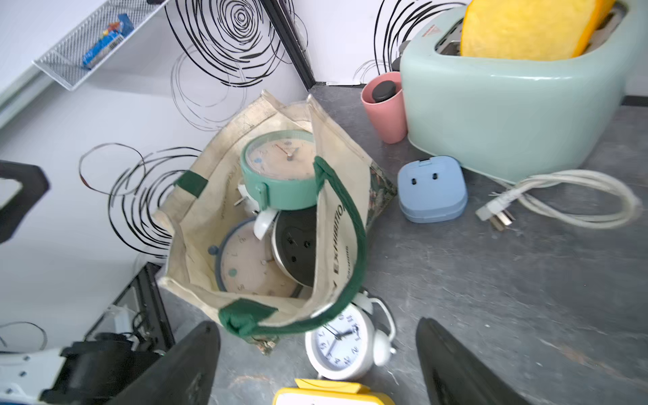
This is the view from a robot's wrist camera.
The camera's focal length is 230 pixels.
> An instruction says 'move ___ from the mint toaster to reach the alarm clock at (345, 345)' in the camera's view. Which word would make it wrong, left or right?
right
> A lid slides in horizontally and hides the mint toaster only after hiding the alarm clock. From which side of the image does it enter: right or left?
left
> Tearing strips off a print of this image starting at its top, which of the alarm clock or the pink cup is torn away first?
the pink cup
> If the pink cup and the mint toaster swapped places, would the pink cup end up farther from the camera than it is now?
no
